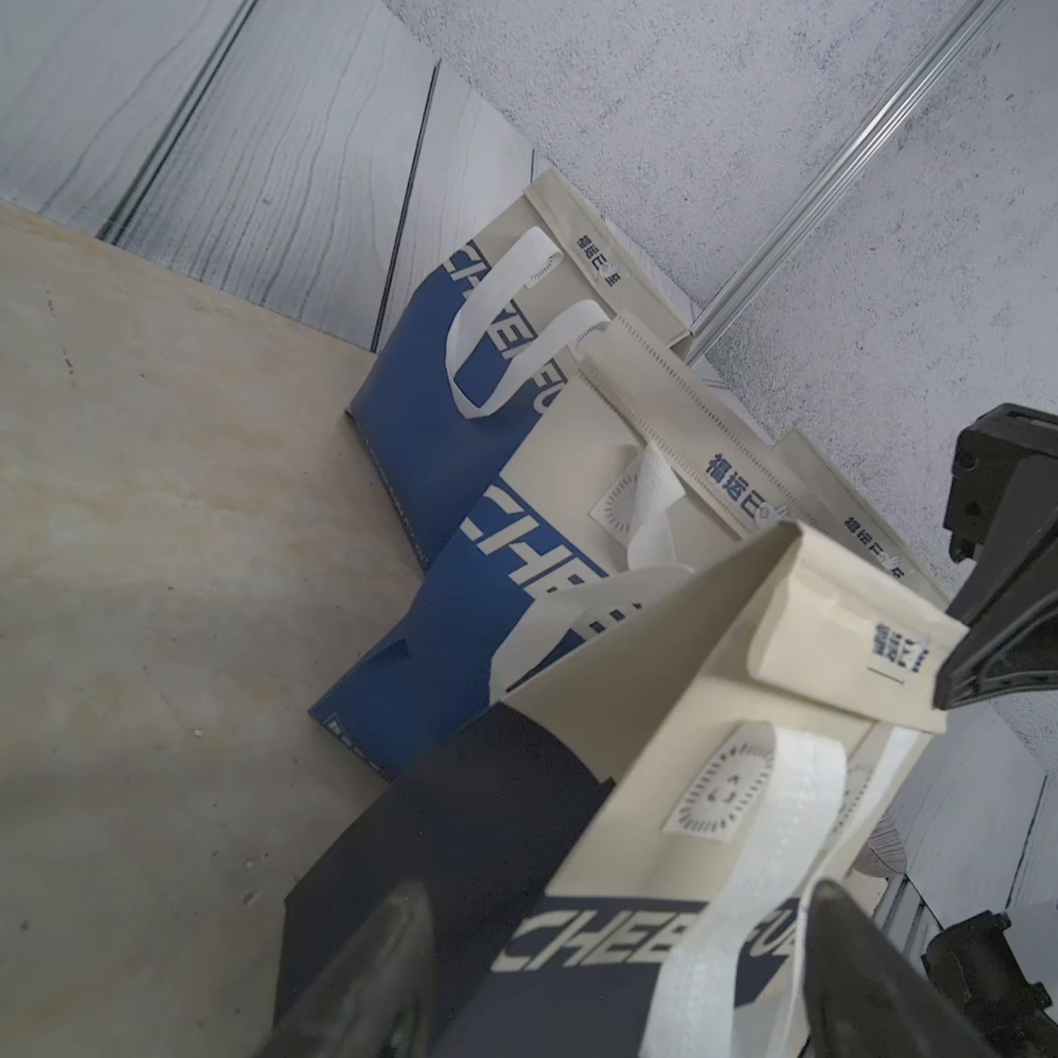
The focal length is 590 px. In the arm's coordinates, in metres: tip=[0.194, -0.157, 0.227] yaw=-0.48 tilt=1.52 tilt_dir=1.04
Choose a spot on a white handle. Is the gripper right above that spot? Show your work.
White handle: at (532, 255)
Where the gripper would land: (578, 916)
Gap right in the picture ≈ -0.070 m
Gap up in the picture ≈ 0.411 m
Picture right, in the arm's axes = (cos(yaw), sin(yaw)) = (cos(-0.48), sin(-0.48)) = (0.887, -0.462)
Picture up, in the arm's axes = (-sin(yaw), cos(yaw)) = (0.462, 0.887)
Move = gap right × picture right + gap up × picture up = -0.070 × (0.887, -0.462) + 0.411 × (0.462, 0.887) = (0.128, 0.397) m
New position = tip + move = (0.194, -0.157) + (0.128, 0.397) = (0.322, 0.240) m
Distance to move = √(0.128² + 0.397²) = 0.417 m
Lined up (within 0.02 m)? 0.417 ≥ 0.02, so no
